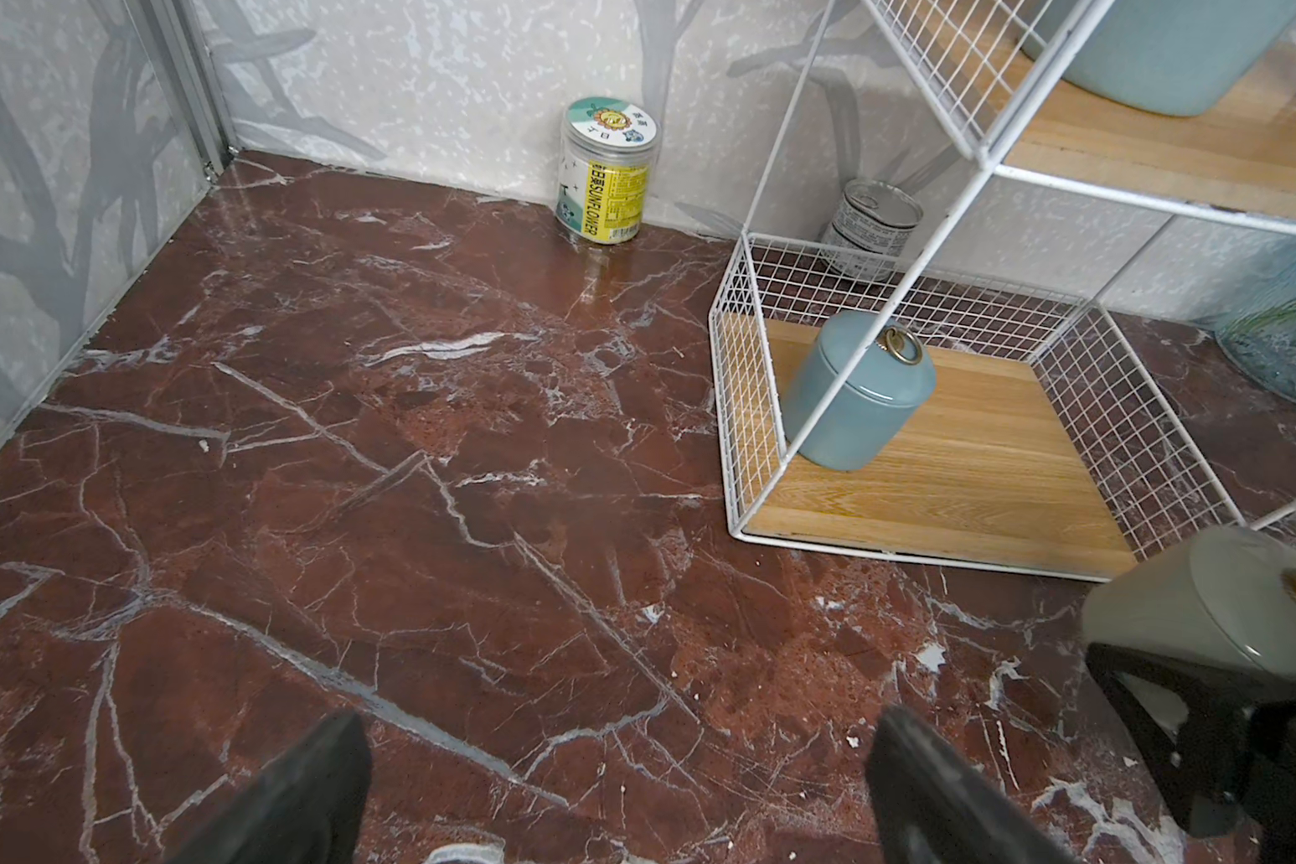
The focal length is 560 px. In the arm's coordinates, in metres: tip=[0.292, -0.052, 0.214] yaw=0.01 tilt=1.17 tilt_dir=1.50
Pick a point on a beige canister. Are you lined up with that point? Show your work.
Beige canister: pixel (1182, 606)
Where the gripper would land if lowered vertically: (530, 849)
Offset right in the image ≈ 0.278 m
Offset up in the image ≈ 0.079 m
Image right, in the arm's axes = (cos(yaw), sin(yaw)) = (cos(0.01), sin(0.01)) = (1.000, 0.010)
Image up, in the arm's axes = (-sin(yaw), cos(yaw)) = (-0.010, 1.000)
Move = offset right × image right + offset up × image up = 0.278 × (1.000, 0.010) + 0.079 × (-0.010, 1.000) = (0.277, 0.082) m
Target = tip + move = (0.292, -0.052) + (0.277, 0.082) = (0.569, 0.030) m
Distance to move = √(0.277² + 0.082²) = 0.289 m
Lined up (within 0.02 m)? 0.289 ≥ 0.02, so no
